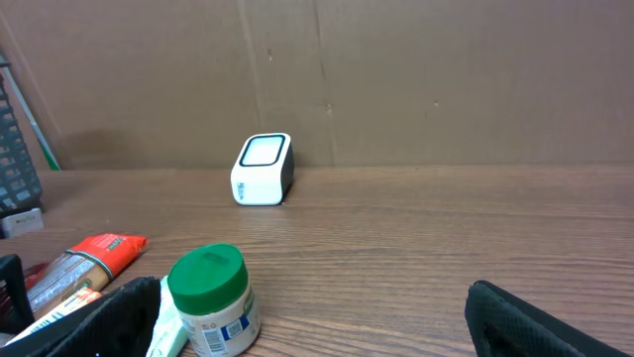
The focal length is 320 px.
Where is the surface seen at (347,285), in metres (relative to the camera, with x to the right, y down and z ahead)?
(0.036, 0.118, 0.353)

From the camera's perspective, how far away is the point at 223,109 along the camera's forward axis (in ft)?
2.215

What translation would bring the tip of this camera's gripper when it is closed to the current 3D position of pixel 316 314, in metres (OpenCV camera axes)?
(0.003, 0.103, 0.226)

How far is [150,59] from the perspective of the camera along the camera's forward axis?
2.205 ft

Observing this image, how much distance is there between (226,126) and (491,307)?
0.667m

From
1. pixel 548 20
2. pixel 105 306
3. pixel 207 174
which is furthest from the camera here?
pixel 207 174

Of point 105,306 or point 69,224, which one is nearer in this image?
point 105,306

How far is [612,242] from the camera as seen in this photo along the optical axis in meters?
0.355

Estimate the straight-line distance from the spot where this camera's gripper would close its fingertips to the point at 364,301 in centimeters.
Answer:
25.6

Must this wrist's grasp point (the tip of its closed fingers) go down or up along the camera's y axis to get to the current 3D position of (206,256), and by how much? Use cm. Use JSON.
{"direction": "down", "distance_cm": 3.8}

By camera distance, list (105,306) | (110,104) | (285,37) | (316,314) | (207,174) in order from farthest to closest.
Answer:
(110,104) > (207,174) > (285,37) > (316,314) > (105,306)

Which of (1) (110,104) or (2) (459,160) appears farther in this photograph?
(1) (110,104)

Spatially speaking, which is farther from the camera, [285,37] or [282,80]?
[282,80]

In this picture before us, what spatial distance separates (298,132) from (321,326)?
415mm

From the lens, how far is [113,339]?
0.249 feet

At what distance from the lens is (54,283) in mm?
365

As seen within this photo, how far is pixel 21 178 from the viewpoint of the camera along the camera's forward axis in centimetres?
59.2

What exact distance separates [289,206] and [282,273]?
6.27 inches

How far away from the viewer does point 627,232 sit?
1.203ft

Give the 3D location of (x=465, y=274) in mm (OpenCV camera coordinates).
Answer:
(162, 104, 343)

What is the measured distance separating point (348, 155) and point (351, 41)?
20.9 cm

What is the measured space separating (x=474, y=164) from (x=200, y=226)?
483mm

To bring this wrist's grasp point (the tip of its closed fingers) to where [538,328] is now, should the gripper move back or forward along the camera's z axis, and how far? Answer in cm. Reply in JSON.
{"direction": "back", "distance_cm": 2.9}

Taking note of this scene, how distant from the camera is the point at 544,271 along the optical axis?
0.331 metres

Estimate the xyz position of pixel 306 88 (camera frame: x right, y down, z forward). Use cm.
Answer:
(-1.4, -16.6, 60.4)

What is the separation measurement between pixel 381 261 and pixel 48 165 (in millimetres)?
1008

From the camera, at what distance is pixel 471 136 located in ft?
1.826
